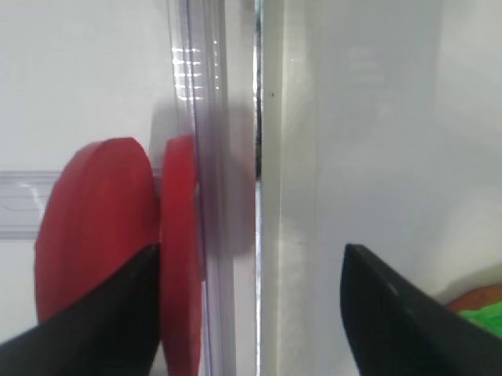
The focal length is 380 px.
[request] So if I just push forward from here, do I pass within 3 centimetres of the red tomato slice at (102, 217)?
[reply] no
